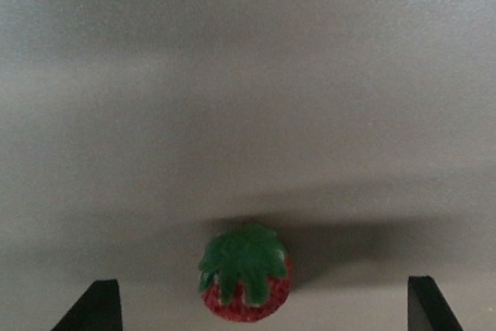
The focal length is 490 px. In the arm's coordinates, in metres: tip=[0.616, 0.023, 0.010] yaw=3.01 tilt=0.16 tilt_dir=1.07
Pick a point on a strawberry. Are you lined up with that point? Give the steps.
Strawberry: at (245, 279)
Going straight down, the gripper lands at: (265, 286)
Gap right in the image ~ -0.006 m
Gap up in the image ~ 0.005 m
Image right, in the arm's axes = (cos(yaw), sin(yaw)) = (cos(3.01), sin(3.01)) = (-0.991, 0.131)
Image up, in the arm's axes = (-sin(yaw), cos(yaw)) = (-0.131, -0.991)
Move = gap right * image right + gap up * image up = -0.006 * (-0.991, 0.131) + 0.005 * (-0.131, -0.991) = (0.005, -0.006) m
Goal = tip + move = (0.616, 0.023) + (0.005, -0.006) = (0.621, 0.017) m
Distance to move = sqrt(0.005**2 + (-0.006)**2) = 0.008 m
Lined up (within 0.02 m)? 0.008 < 0.02, so yes
